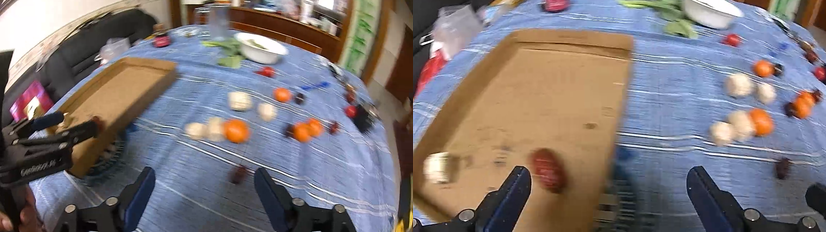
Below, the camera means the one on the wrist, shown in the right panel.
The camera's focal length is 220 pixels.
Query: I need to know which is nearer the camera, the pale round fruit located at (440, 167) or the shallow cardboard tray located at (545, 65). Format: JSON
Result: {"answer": "pale round fruit"}
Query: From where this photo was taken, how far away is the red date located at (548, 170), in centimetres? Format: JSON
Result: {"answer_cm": 17.9}
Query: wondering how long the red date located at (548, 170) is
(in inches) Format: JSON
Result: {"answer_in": 1.7}
